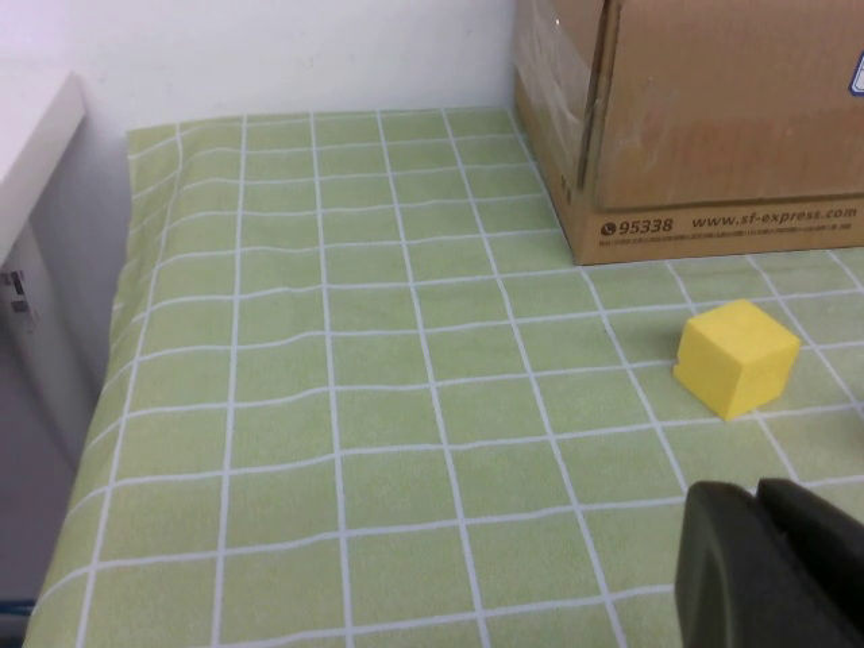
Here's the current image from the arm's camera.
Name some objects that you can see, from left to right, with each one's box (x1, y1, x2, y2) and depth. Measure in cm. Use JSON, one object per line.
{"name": "brown cardboard box", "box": [516, 0, 864, 263], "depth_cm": 40.8}
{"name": "yellow cube", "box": [674, 300, 801, 420], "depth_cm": 36.1}

